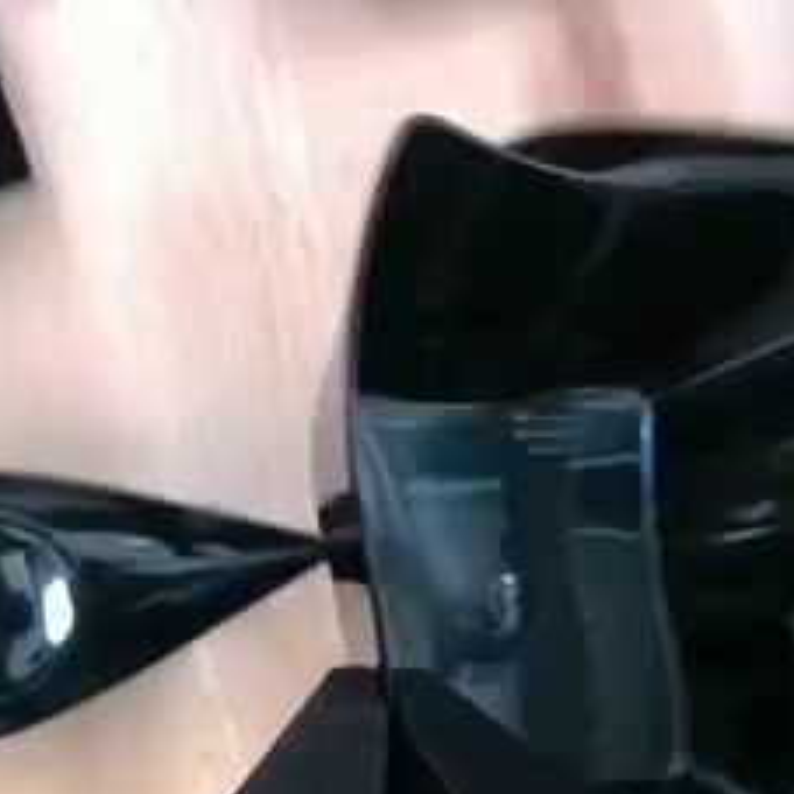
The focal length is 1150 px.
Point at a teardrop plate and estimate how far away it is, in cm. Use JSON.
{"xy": [8, 606], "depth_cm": 21.0}
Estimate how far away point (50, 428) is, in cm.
22.4
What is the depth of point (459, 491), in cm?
15.6
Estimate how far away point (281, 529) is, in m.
0.205
